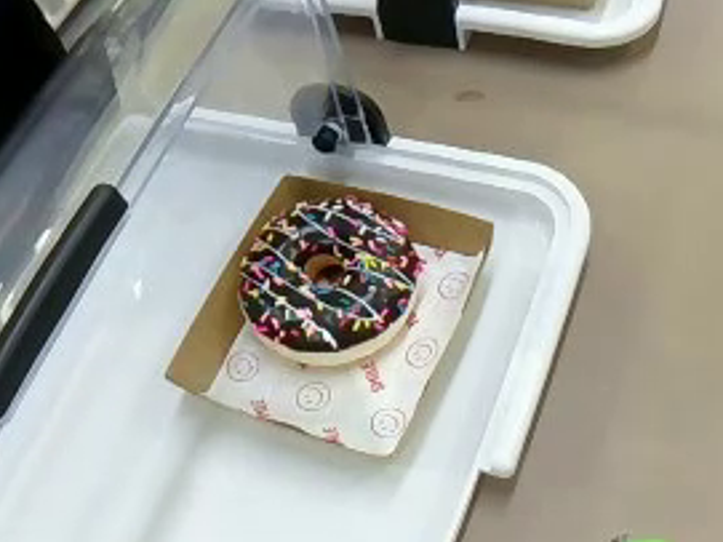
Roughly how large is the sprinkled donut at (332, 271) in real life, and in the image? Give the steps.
Actual size ≈ 9.2 cm
Edge pixels: (285, 356), (373, 206)
Apparent size = √((373 − 285)² + (356 − 206)²) = 174 px
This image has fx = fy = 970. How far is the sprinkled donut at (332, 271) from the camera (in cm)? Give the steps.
Distance = focal length × actual size ÷ apparent size = 970 × 9.2 ÷ 174 = 51.3 cm
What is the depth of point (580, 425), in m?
0.466
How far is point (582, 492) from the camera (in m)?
0.447
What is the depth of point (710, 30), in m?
0.592
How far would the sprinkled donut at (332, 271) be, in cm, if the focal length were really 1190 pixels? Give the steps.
Distance = focal length × actual size ÷ apparent size = 1190 × 9.2 ÷ 174 = 62.9 cm
